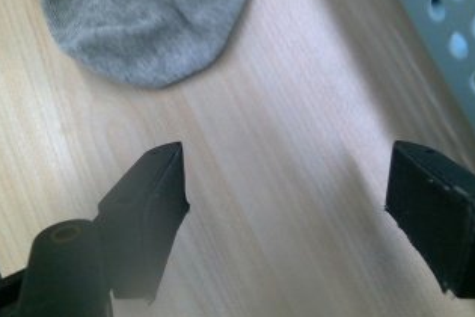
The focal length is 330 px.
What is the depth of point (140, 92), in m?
0.145
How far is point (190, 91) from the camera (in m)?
0.143
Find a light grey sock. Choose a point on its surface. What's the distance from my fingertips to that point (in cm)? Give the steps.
Where the fingertips would meet: pixel (283, 162), depth ≈ 11.2 cm
Light grey sock: pixel (140, 17), depth ≈ 13.3 cm
Ahead = object depth − fingertip depth = 13.3 − 11.2 = 2.1 cm
Right of the fingertips ≈ -5.6 cm
Down from the fingertips ≈ -5.8 cm
Straight-line distance = √(ahead² + right² + down²) = √(2.1² + (-5.6)² + (-5.8)²) = 8.3 cm
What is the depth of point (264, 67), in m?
0.140
